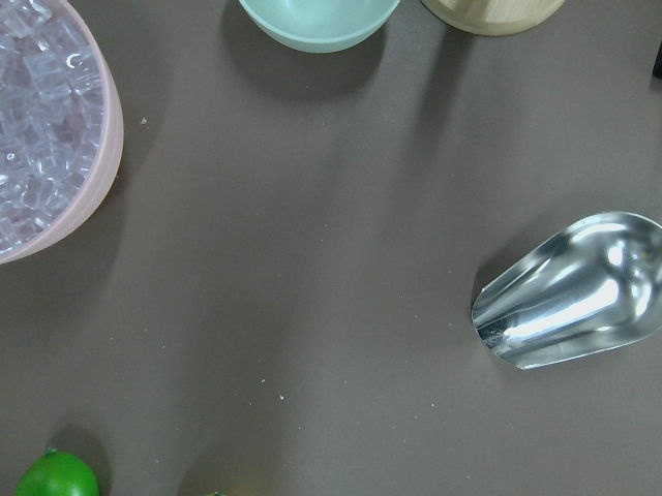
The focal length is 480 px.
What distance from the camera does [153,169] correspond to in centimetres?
38.2

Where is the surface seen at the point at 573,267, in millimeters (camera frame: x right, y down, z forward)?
(179, 15, 354)

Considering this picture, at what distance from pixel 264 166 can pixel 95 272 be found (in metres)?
0.157

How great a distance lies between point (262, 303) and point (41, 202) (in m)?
0.170

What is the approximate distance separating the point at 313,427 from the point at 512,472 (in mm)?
157

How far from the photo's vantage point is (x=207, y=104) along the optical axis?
0.387m

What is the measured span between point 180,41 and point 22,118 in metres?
0.134

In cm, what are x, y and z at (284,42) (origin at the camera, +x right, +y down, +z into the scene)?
(-3.5, -15.2, 35.7)

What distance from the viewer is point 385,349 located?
1.229 feet

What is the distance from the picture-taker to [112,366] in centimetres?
37.1

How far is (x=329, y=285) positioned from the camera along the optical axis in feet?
1.239

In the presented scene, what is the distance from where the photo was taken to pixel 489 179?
38.5 cm

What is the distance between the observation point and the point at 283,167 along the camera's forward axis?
1.260ft

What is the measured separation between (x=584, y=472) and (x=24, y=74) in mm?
504

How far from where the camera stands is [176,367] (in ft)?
1.220

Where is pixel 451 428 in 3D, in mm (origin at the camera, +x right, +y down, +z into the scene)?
(92, 141, 371)

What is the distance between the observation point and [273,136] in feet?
1.266

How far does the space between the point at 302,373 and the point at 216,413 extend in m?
0.073
